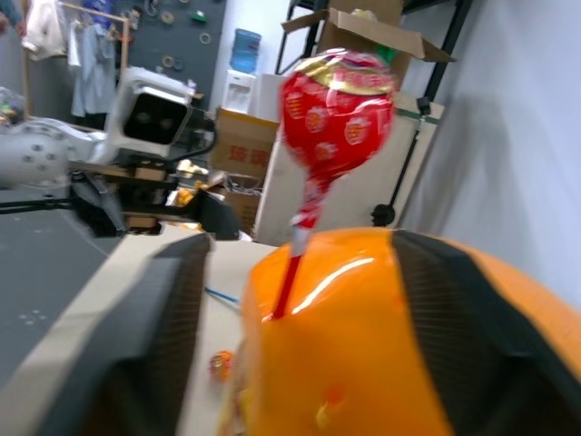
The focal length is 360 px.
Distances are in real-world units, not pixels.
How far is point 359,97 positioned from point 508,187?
3.223 feet

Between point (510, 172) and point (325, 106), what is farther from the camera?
point (510, 172)

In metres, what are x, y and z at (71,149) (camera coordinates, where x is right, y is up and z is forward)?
(-0.169, 0.054, 0.278)

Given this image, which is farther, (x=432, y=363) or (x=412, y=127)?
(x=412, y=127)

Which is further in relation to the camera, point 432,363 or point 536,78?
point 536,78

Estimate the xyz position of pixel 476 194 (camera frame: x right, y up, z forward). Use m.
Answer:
(0.547, 0.066, 1.025)

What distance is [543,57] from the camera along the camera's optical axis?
0.841 metres

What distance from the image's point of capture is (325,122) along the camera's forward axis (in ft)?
0.287

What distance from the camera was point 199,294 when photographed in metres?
0.089

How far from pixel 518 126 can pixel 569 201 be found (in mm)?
247

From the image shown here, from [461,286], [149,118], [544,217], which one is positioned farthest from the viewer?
[544,217]

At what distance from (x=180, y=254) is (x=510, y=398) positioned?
2.82 inches

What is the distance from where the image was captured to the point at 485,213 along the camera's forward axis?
97.7 centimetres

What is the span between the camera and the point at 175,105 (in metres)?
0.251

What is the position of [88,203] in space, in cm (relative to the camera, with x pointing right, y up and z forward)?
(-13.4, 0.9, 24.0)

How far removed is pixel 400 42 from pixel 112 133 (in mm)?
832

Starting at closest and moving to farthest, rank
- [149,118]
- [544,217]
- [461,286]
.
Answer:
[461,286]
[149,118]
[544,217]

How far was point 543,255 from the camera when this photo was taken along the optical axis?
30.94 inches

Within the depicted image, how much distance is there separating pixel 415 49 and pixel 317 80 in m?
0.912

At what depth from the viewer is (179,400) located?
7.2 centimetres

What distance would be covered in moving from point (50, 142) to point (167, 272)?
0.266 m

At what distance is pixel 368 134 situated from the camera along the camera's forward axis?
0.087 metres

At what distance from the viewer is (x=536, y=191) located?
2.689ft
